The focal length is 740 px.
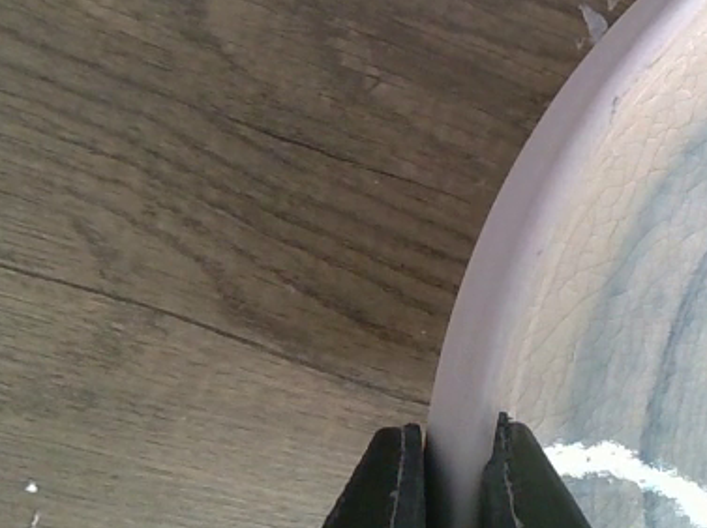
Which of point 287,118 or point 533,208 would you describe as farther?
point 287,118

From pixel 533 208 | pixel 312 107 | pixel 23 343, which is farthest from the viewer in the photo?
pixel 312 107

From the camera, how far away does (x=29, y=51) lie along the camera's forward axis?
0.203 meters

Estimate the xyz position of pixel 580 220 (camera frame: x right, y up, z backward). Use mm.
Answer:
(29, 6, -91)

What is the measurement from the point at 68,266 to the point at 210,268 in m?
0.036

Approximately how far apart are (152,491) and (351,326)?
0.227 ft

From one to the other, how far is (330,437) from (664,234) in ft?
0.484

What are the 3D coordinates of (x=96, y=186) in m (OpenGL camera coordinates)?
(-0.069, 0.021, -0.208)

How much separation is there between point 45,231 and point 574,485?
0.157 m

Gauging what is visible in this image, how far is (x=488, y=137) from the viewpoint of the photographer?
0.240 metres

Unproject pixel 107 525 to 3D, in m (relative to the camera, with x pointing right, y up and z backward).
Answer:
(-0.063, -0.068, -0.207)

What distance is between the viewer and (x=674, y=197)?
0.095 m

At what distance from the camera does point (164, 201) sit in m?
0.212

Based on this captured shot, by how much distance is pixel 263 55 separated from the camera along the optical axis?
220 mm

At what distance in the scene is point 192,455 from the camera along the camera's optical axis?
21.3 cm

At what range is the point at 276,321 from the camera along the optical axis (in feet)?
0.722

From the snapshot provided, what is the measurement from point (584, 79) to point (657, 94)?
1.1 cm

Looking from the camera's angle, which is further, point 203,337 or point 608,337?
point 203,337

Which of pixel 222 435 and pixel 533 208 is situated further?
pixel 222 435

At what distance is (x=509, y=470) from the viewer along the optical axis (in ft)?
0.253

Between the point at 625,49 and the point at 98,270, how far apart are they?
0.536ft

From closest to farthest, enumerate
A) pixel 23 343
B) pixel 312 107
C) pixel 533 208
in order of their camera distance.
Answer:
1. pixel 533 208
2. pixel 23 343
3. pixel 312 107

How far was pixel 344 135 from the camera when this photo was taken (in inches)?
8.92
